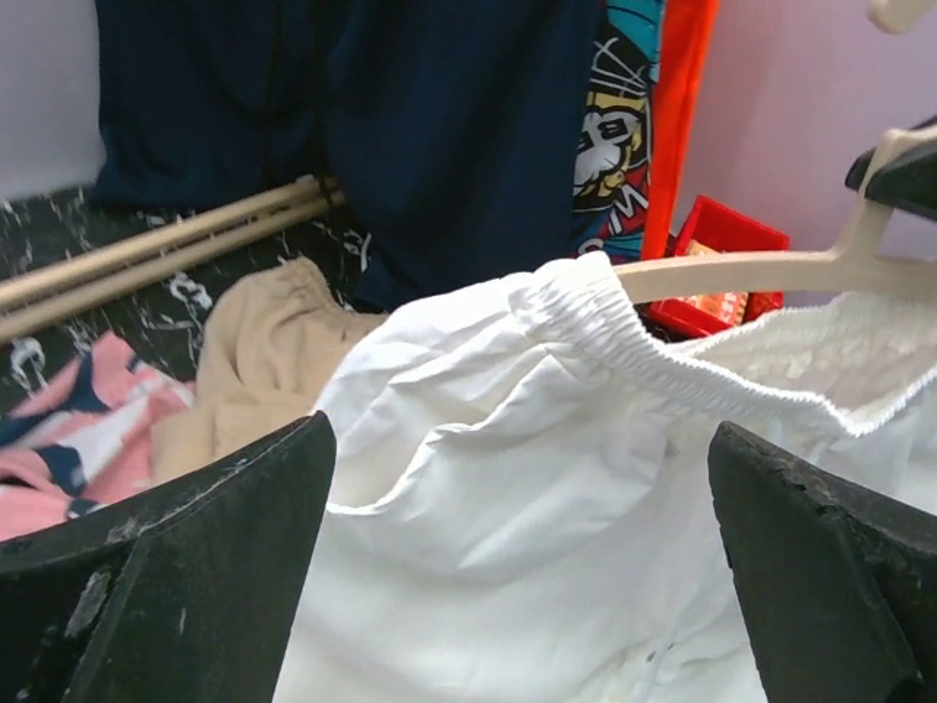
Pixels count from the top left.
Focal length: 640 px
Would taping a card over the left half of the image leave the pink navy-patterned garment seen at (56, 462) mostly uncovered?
no
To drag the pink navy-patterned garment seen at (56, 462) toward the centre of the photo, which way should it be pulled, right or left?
right
